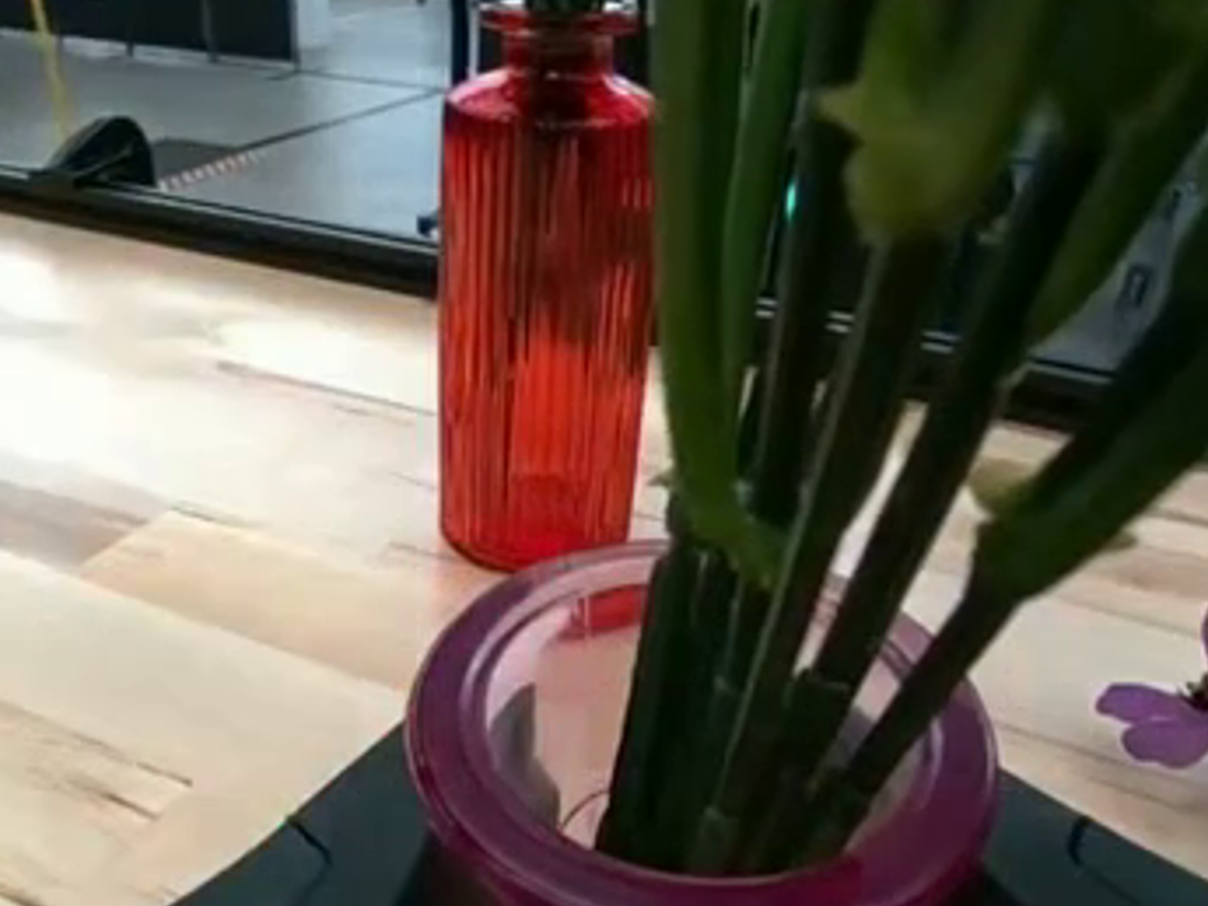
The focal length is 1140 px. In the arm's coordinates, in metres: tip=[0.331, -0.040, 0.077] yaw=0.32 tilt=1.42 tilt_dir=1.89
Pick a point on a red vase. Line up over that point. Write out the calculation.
Red vase: at (547, 285)
Spot straight below the gripper: below the picture
Offset right in the picture ≈ -0.011 m
Offset up in the picture ≈ 0.166 m
Picture right, in the arm's axes = (cos(yaw), sin(yaw)) = (cos(0.32), sin(0.32)) = (0.949, 0.315)
Picture up, in the arm's axes = (-sin(yaw), cos(yaw)) = (-0.315, 0.949)
Move = offset right × picture right + offset up × picture up = -0.011 × (0.949, 0.315) + 0.166 × (-0.315, 0.949) = (-0.063, 0.154) m
New position = tip + move = (0.331, -0.040) + (-0.063, 0.154) = (0.268, 0.114) m
Length of the move = √((-0.063)² + 0.154²) = 0.166 m
Lined up before the move (within 0.02 m)? 0.166 ≥ 0.02, so no
